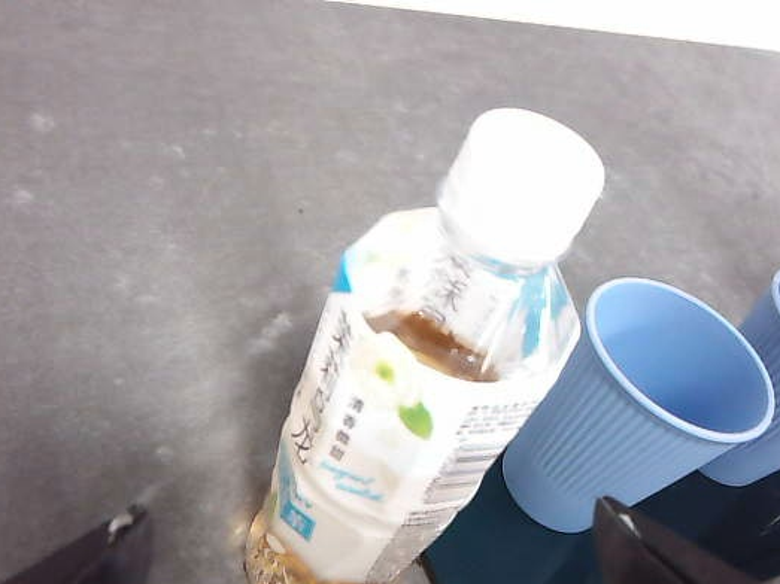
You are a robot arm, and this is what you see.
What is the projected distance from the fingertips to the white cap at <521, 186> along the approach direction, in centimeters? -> It's 3.2 centimeters.
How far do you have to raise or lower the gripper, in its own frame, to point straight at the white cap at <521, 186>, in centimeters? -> Move 5.6 centimeters up.
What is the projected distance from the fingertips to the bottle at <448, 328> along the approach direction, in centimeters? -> It's 4.3 centimeters.
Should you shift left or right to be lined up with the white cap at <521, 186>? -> From what I can see, right.
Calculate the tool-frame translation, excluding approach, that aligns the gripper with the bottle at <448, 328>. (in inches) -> The gripper should go 0.6 inches to the right and 0.9 inches up.
